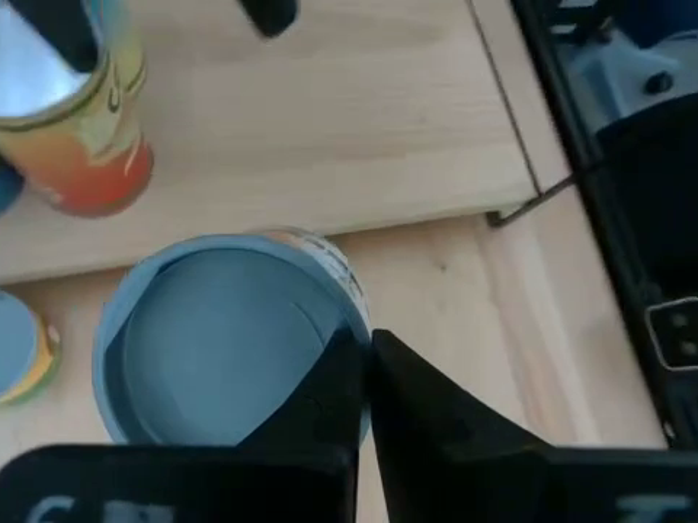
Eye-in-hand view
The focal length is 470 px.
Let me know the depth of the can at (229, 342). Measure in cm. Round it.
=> I'd estimate 12 cm.
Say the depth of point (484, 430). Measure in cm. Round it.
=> 6 cm, roughly.
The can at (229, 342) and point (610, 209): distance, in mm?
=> Around 345 mm, point to point.
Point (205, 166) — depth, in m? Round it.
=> I'd estimate 0.28 m.
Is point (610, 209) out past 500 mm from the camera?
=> No.
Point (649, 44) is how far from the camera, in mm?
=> The camera is 947 mm from point (649, 44).
